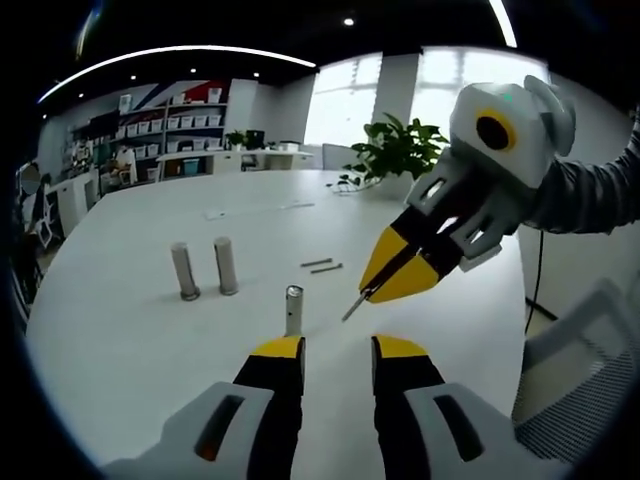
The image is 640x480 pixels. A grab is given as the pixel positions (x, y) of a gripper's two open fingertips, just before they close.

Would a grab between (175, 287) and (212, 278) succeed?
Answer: No

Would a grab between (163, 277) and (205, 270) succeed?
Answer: Yes

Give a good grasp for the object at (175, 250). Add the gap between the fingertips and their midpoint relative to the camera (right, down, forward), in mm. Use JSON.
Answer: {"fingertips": [[167, 274], [200, 266]], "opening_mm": 42, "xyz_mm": [-164, 28, 189]}

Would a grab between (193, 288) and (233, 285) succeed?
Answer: No

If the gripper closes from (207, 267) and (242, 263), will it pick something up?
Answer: Yes

